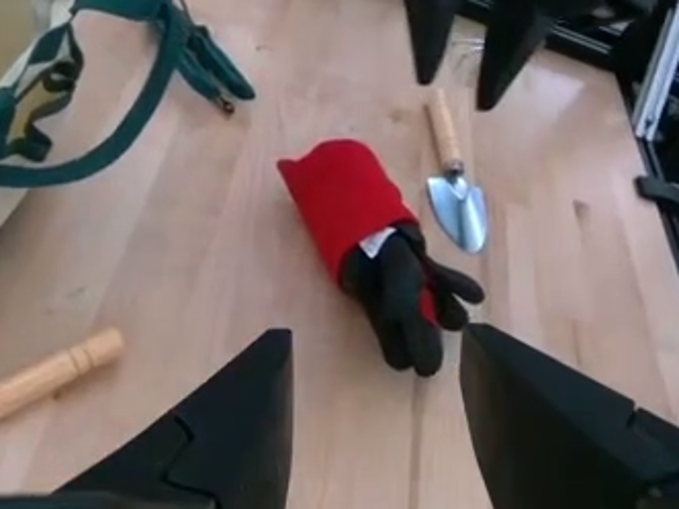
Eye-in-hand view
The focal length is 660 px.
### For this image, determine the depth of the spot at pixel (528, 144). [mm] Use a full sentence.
The range from the camera to the spot at pixel (528, 144) is 605 mm.

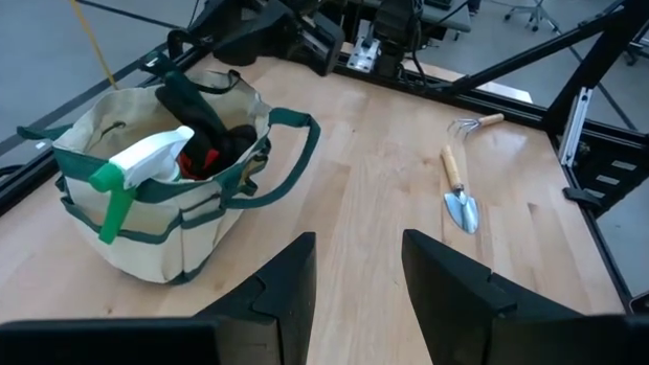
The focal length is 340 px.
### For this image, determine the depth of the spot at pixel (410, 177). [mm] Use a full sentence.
The range from the camera to the spot at pixel (410, 177) is 522 mm.

